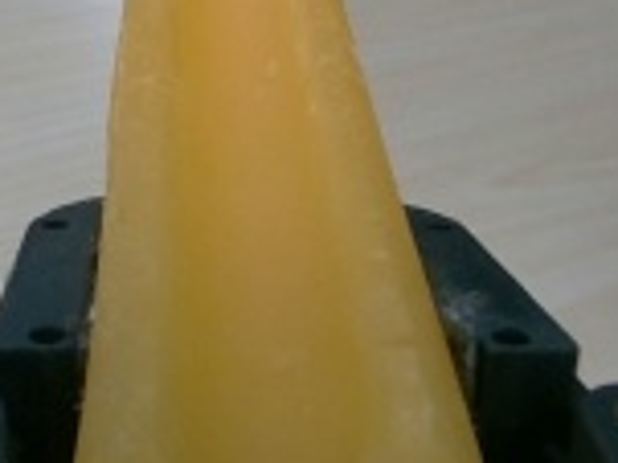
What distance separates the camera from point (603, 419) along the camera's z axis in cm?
7.4

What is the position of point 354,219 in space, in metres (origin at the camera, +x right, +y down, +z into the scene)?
(0.004, -0.001, 0.084)

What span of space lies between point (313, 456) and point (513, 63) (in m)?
0.445

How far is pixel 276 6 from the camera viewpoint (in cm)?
11.6

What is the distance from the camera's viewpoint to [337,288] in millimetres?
78

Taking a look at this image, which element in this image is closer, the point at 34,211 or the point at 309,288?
the point at 309,288

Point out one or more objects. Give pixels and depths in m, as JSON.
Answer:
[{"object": "block", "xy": [263, 313], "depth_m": 0.076}]

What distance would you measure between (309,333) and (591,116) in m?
0.396

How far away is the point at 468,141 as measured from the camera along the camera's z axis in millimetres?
403

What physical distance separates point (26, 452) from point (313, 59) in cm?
5.3

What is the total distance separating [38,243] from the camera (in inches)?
3.66

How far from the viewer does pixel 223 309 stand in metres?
0.076

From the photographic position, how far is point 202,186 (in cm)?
8.6

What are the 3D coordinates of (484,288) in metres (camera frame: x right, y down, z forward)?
(0.016, 0.005, 0.089)

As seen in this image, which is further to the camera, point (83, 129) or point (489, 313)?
point (83, 129)

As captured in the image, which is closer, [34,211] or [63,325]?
[63,325]

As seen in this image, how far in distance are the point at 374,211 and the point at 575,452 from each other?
27mm

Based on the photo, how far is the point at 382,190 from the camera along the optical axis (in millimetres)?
88
